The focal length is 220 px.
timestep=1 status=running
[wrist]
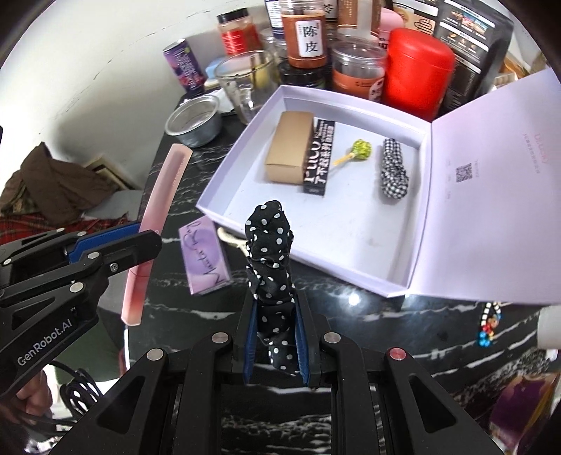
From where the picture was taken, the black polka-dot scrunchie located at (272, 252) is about 102 millimeters away.
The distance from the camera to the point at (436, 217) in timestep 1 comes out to 153 millimeters.
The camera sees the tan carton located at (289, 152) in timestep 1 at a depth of 235 millimeters.
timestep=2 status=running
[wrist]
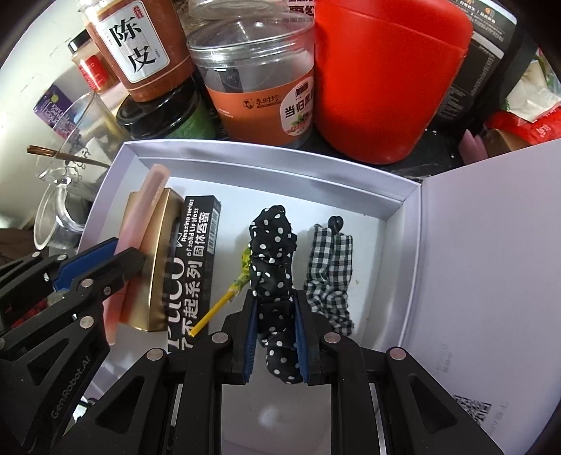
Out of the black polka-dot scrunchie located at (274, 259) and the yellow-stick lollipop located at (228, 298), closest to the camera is the black polka-dot scrunchie.
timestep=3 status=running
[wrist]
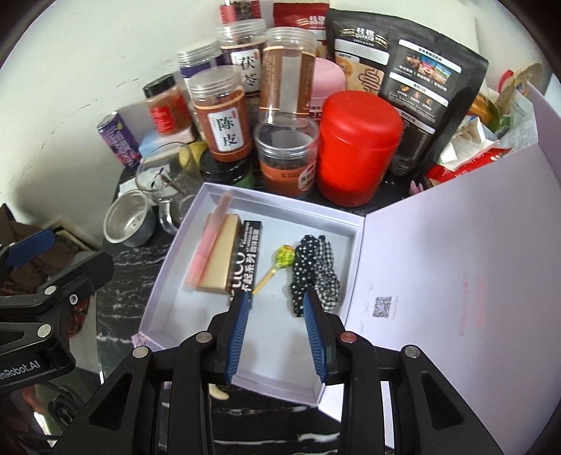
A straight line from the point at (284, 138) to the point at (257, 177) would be 109 millimeters long.
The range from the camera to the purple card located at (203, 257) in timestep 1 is 242 millimeters.
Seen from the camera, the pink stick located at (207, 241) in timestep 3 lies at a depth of 254 millimeters.
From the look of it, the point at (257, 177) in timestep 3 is 337 millimeters from the camera.
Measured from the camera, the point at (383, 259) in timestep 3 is 192 millimeters away.
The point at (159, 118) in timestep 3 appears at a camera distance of 295 millimeters.
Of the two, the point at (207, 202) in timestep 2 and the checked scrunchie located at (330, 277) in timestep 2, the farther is the point at (207, 202) in timestep 2.
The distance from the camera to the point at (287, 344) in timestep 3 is 245 millimeters.
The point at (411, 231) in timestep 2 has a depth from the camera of 103 millimeters.
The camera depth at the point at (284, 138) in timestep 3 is 237 millimeters.
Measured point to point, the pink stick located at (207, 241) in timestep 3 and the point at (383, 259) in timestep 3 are 198 millimeters apart.
